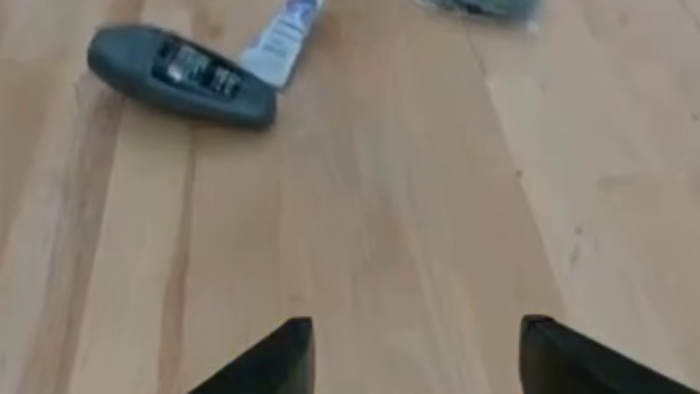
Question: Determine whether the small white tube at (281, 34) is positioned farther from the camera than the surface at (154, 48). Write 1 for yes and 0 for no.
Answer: 1

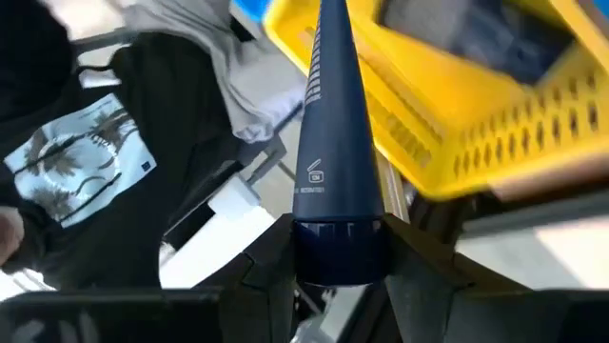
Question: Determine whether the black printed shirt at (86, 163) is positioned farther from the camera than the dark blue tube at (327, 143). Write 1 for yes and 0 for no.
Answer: 1

